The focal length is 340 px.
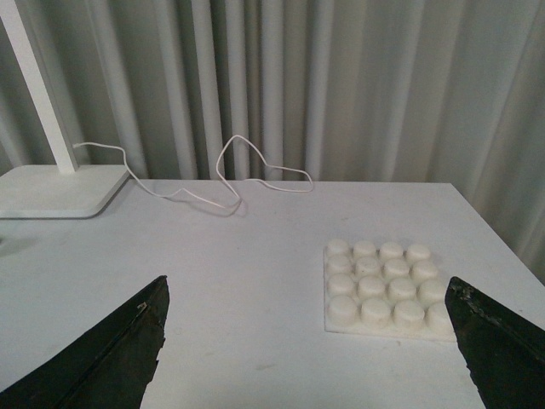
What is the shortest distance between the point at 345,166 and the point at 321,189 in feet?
0.301

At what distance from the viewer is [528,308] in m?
0.356

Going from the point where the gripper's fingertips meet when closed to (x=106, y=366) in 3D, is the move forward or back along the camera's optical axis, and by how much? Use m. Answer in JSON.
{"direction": "back", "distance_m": 0.032}

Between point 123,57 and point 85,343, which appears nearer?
point 85,343

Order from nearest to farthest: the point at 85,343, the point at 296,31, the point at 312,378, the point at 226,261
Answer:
the point at 85,343 → the point at 312,378 → the point at 226,261 → the point at 296,31

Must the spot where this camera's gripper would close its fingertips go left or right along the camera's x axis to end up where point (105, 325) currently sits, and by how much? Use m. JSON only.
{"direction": "left", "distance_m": 0.046}

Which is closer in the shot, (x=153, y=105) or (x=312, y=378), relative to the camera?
(x=312, y=378)

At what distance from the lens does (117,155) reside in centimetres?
63.6

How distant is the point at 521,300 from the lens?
36.6 cm

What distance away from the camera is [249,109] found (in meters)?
0.582

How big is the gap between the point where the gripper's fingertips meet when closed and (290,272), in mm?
310

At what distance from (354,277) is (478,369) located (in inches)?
12.43

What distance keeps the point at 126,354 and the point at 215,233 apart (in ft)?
1.308

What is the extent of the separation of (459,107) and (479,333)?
59.9 cm

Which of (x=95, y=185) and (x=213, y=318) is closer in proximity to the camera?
(x=213, y=318)

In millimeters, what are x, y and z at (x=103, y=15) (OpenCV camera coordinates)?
(-253, -288, 502)

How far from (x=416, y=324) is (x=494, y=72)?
43.8 cm

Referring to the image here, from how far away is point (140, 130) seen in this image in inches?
24.17

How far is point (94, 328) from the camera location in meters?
0.075

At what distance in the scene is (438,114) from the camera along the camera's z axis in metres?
0.581

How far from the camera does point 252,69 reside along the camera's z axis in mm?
548

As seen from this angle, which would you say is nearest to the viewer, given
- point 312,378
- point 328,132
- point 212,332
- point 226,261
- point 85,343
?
point 85,343

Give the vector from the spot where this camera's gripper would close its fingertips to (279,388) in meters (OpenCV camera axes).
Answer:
(-0.002, 0.128, 0.180)

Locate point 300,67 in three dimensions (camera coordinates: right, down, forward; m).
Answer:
(0.045, -0.230, 0.553)

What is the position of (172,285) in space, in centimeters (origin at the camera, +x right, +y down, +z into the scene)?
(-11.3, 8.7, 38.1)

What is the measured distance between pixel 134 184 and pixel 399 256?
44.7 centimetres

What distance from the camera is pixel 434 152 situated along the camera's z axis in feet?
2.052
